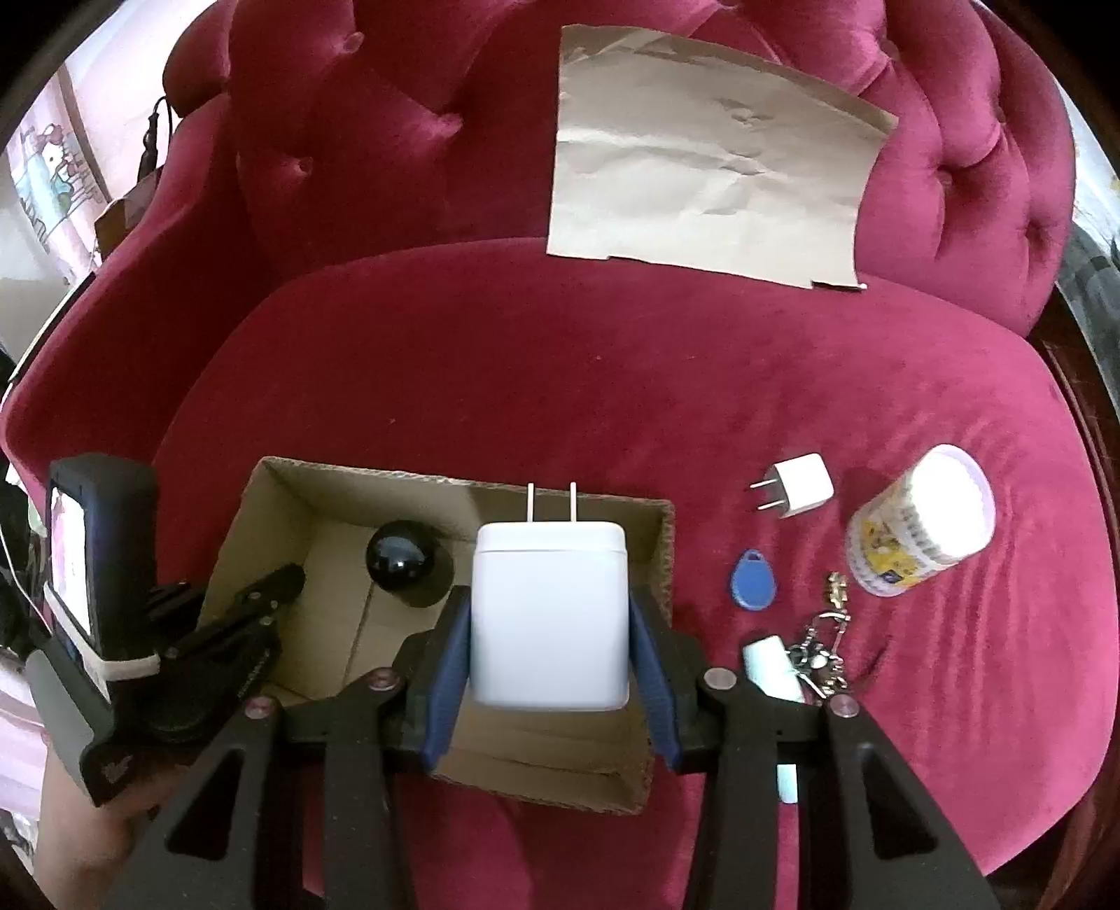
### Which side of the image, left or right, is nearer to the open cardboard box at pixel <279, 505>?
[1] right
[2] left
[2] left

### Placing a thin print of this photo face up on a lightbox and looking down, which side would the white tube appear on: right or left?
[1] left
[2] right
[2] right

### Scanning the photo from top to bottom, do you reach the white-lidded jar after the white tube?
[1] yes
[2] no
[2] no

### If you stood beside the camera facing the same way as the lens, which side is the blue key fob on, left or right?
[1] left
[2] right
[2] right

